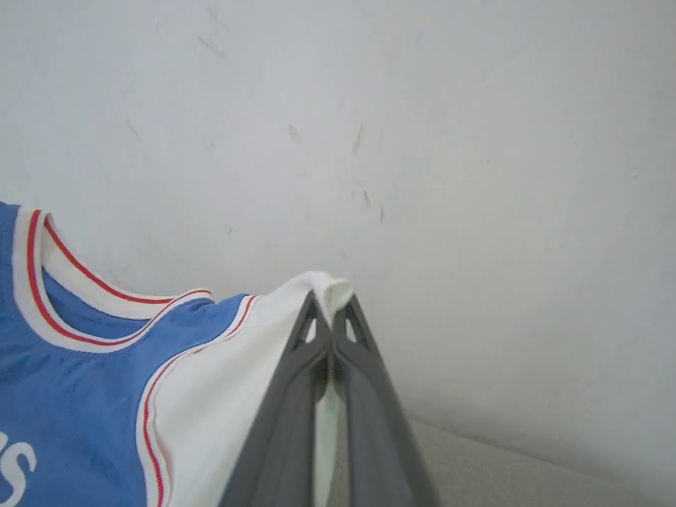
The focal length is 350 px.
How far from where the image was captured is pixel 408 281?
382 mm

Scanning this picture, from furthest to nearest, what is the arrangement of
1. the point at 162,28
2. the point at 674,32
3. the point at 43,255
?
the point at 162,28 → the point at 43,255 → the point at 674,32

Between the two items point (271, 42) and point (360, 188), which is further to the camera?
point (360, 188)

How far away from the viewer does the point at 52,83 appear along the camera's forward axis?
37.9 centimetres

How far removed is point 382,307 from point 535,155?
0.224 meters

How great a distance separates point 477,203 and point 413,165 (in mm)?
66

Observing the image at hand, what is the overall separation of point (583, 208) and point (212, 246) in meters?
0.400

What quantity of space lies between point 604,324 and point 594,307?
24mm

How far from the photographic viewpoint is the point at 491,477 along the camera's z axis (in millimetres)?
332

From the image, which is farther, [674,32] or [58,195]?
[58,195]

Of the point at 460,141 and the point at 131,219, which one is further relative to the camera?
the point at 131,219

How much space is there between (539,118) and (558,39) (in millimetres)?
53

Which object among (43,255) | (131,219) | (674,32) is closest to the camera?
(674,32)

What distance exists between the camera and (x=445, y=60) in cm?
25.8

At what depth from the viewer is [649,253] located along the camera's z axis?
11.39 inches

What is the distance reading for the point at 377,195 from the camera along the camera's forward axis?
335mm

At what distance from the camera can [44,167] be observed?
0.463 metres

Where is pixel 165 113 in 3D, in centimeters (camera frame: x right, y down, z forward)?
(-18.1, -14.7, 35.7)

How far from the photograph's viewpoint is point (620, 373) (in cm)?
36.5

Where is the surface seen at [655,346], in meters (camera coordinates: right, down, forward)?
(0.311, 0.091, 0.335)

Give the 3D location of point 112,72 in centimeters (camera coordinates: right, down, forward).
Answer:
(-23.6, -18.9, 34.9)

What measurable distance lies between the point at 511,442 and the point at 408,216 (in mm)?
367

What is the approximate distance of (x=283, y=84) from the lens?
0.304 m
